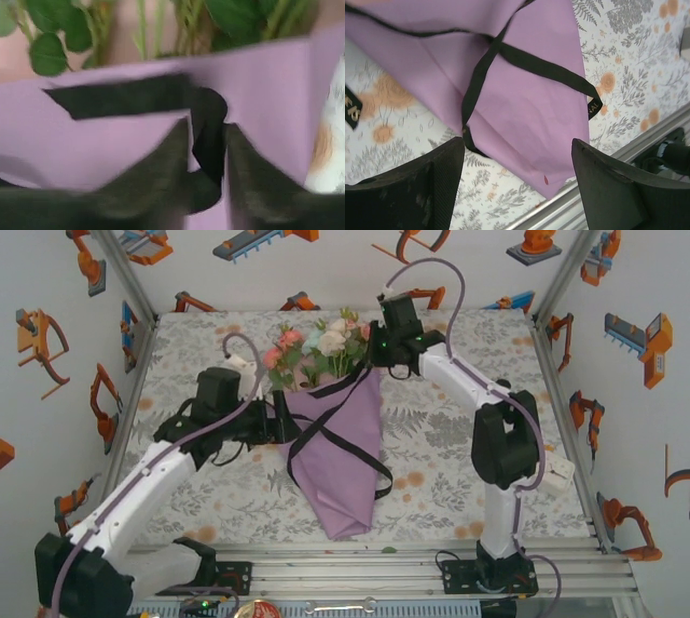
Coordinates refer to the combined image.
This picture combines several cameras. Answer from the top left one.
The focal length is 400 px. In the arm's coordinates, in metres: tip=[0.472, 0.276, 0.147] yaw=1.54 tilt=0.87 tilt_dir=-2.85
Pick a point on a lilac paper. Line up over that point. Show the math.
Lilac paper: at (88, 126)
Going straight down, the gripper lands at: (260, 104)
Gap right in the picture ≈ -0.119 m
Gap up in the picture ≈ -0.021 m
Picture right, in the arm's axes = (cos(yaw), sin(yaw)) = (cos(1.54), sin(1.54)) = (0.031, 1.000)
Picture up, in the arm's axes = (-sin(yaw), cos(yaw)) = (-1.000, 0.031)
Move = gap right · picture right + gap up · picture up = -0.119 · (0.031, 1.000) + (-0.021) · (-1.000, 0.031) = (0.017, -0.120) m
New position = tip + move = (0.472, 0.276) + (0.017, -0.120) = (0.489, 0.156) m
Length of the move = √(0.017² + (-0.120)²) = 0.121 m
Lined up to begin with (within 0.02 m)? 0.121 ≥ 0.02, so no
